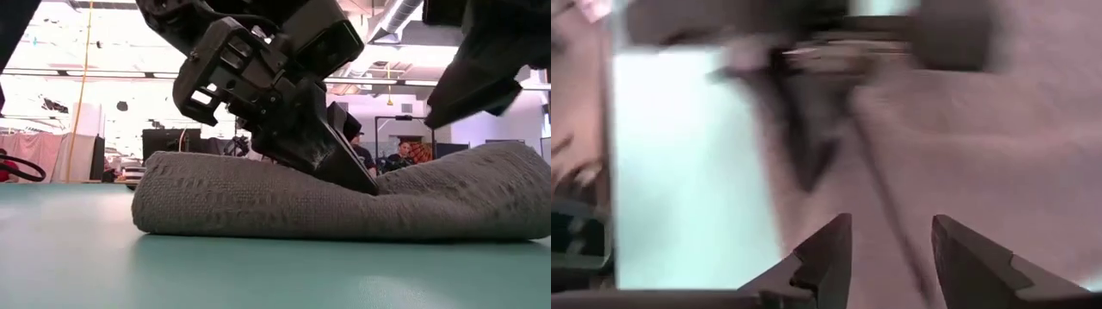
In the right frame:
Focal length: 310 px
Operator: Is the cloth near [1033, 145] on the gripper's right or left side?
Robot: right
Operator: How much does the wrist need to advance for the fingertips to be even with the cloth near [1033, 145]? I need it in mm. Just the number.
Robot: 103
